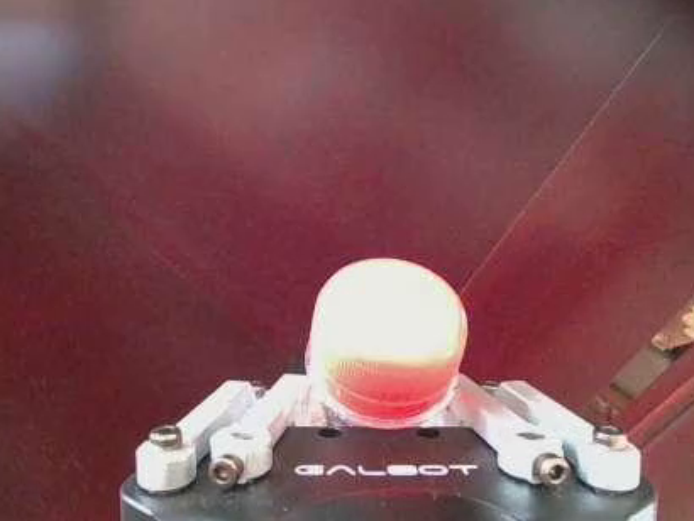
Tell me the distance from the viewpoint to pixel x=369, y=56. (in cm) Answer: Its depth is about 57.3 cm.
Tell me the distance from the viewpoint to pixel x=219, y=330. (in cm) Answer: Its depth is about 68.8 cm.
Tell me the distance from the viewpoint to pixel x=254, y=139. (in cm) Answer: Its depth is about 67.5 cm.
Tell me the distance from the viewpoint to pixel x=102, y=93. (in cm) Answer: Its depth is about 68.1 cm.
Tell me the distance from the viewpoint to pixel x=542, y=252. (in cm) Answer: Its depth is about 60.4 cm.
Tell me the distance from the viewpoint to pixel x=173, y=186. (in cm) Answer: Its depth is about 70.0 cm.
